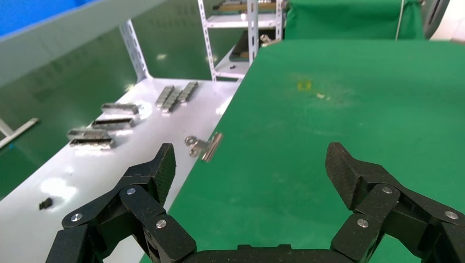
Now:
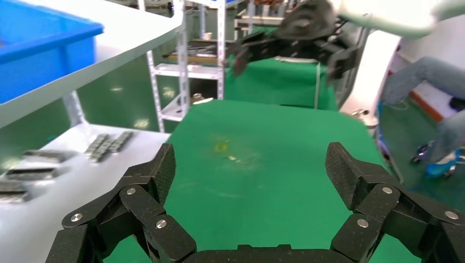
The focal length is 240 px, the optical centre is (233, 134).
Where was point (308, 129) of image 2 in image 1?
[408, 61]
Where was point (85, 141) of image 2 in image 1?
[154, 94]
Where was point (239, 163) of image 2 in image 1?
[331, 100]
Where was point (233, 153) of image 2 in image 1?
[321, 91]
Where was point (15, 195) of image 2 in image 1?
[103, 142]
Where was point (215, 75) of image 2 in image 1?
[273, 21]
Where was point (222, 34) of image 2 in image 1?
out of view
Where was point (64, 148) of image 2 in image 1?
[136, 100]
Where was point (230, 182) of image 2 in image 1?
[324, 120]
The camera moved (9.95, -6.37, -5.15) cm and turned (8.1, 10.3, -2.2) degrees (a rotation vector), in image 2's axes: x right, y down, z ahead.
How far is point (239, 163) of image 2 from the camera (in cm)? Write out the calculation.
In image 1: (331, 100)
Lens distortion: small
Without the rotation = (331, 100) rotated by (-8.1, -10.3, 2.2) degrees = (283, 138)
Shift in x = 283 − 239 = 44 px
Pixels from centre = 283 − 233 = 50 px
Depth = (focal length × move right − pixels from centre × move ahead) / shift = (240 × 9.95 − 50 × (-5.15)) / 44 = (2388 − (-257.5)) / 44 = 2645.5 / 44 = 60.1 cm
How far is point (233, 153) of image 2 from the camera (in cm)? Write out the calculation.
In image 1: (321, 91)
Lens distortion: small
Without the rotation = (321, 91) rotated by (-8.1, -10.3, 2.2) degrees = (275, 129)
Shift in x = 275 − 233 = 42 px
Pixels from centre = 275 − 233 = 42 px
Depth = (focal length × move right − pixels from centre × move ahead) / shift = (240 × 9.95 − 42 × (-5.15)) / 42 = (2388 − (-216.3)) / 42 = 2604.3 / 42 = 62.0 cm
